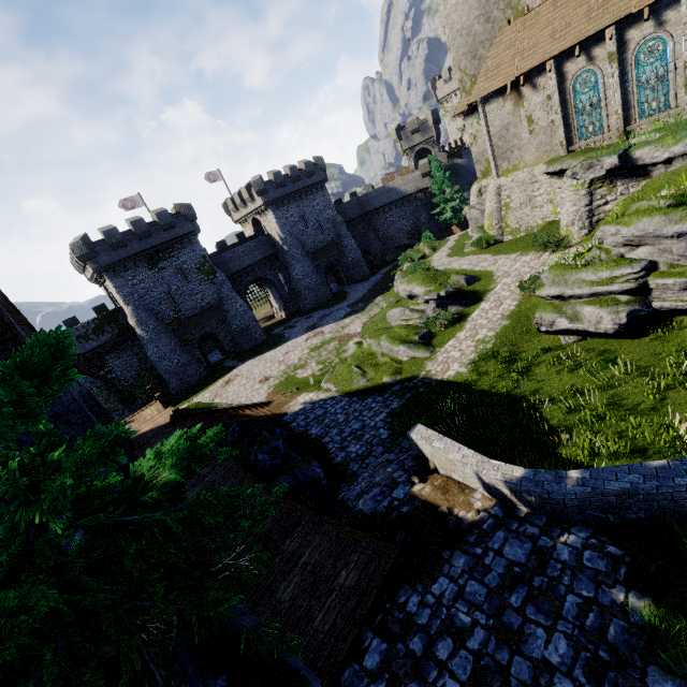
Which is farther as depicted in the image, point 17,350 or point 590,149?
point 590,149

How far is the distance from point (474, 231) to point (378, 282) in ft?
55.5

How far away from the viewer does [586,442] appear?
9633mm

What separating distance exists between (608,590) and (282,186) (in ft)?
151

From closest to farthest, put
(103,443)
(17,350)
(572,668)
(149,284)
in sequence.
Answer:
(103,443)
(572,668)
(17,350)
(149,284)

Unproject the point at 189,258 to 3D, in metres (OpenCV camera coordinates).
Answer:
(-16.76, -9.29, 37.38)

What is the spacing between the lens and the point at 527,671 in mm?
4695

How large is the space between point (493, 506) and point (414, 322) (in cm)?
1419

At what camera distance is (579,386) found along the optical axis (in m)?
11.2

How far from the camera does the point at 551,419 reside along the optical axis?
1084cm

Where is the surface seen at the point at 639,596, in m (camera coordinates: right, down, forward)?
(4.19, 3.58, 4.87)

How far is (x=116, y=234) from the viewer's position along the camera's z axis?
3238 centimetres

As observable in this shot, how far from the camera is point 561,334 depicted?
46.2 ft

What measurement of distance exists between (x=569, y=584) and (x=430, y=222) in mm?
50863

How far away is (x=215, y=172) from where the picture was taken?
47156 millimetres

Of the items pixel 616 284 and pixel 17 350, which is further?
pixel 616 284

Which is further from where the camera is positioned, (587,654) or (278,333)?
(278,333)

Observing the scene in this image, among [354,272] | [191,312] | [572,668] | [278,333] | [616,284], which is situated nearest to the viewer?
[572,668]

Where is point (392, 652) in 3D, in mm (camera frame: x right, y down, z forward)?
(778, 4913, 5469)

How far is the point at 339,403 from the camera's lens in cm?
1691

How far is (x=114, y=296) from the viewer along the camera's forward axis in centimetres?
3597

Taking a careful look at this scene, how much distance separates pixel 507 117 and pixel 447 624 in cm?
2961

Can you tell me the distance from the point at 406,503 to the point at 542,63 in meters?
27.1
